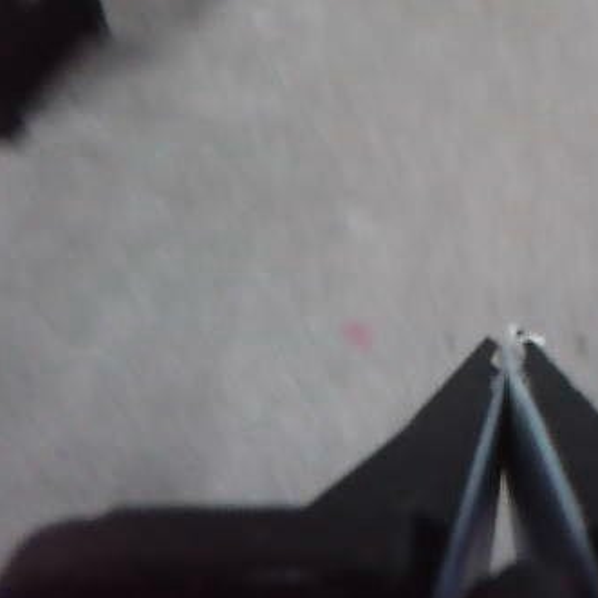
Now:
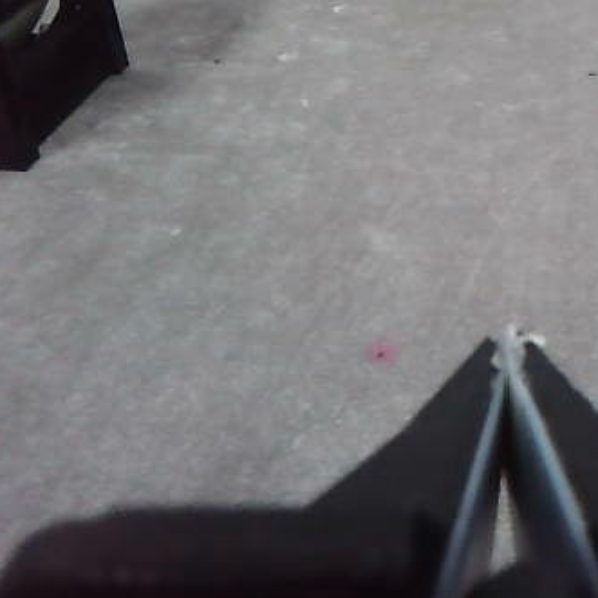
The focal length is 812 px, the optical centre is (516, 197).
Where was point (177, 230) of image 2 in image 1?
[162, 205]
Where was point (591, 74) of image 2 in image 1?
[560, 46]
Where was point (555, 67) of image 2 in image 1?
[524, 39]
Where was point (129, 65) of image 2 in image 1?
[107, 31]
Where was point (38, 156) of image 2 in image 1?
[23, 125]
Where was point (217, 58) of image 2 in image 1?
[194, 23]
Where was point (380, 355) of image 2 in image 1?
[357, 335]
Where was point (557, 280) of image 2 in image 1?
[518, 261]
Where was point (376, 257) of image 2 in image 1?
[351, 236]
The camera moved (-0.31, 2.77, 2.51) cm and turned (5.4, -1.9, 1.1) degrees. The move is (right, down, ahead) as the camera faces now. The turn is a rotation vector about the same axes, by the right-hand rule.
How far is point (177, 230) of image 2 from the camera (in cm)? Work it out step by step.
Match in image 1: (162, 205)
Lens distortion: small
Corrected for the turn = (162, 205) rotated by (-5.4, 1.9, -1.1) degrees = (193, 288)
Parallax in y = 288 - 230 = 58 px
Pixels from centre = 288 - 197 = 91 px
Depth = (focal length * move down - pixels from centre * move ahead) / parallax = (812 * 2.77 - 91 * 2.51) / 58 = (2249.24 - 228.41) / 58 = 2020.83 / 58 = 34.8 cm
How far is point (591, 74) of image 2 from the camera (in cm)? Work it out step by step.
Match in image 1: (560, 46)
Lens distortion: small
Corrected for the turn = (560, 46) rotated by (-5.4, 1.9, -1.1) degrees = (584, 123)
Parallax in y = 123 - 74 = 49 px
Pixels from centre = 123 - 197 = -74 px
Depth = (focal length * move down - pixels from centre * move ahead) / parallax = (812 * 2.77 - (-74) * 2.51) / 49 = (2249.24 - (-185.74)) / 49 = 2434.98 / 49 = 49.7 cm
